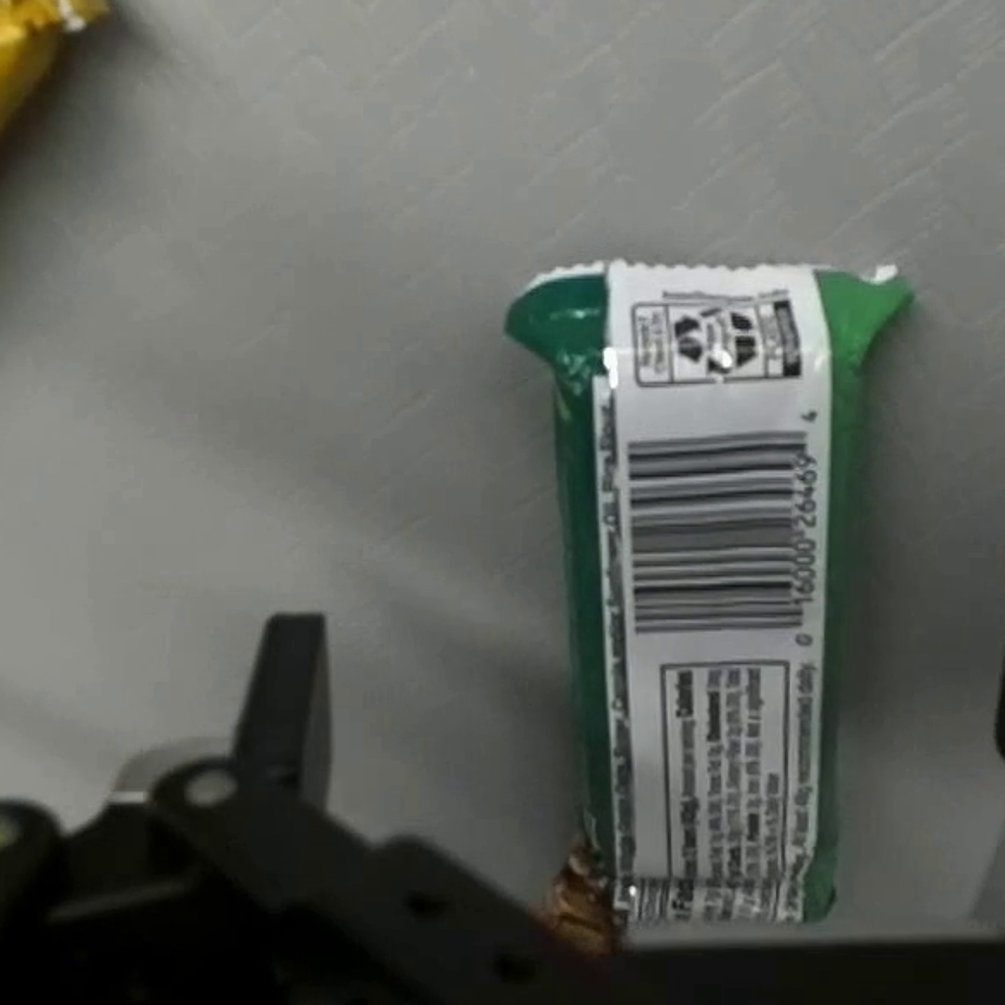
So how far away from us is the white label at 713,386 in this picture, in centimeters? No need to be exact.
17 cm.
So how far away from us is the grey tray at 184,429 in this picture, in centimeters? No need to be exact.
21 cm.
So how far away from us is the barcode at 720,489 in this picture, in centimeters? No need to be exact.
18 cm.
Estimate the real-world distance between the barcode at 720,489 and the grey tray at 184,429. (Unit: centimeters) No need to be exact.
9 cm.
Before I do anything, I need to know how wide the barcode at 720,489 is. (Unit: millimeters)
27 mm.
